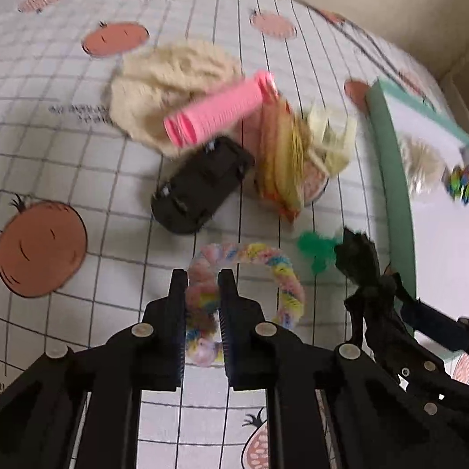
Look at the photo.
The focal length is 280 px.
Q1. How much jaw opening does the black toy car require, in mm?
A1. 33 mm.

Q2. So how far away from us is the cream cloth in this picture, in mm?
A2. 177 mm.

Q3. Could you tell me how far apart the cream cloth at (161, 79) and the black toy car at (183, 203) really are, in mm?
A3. 91 mm.

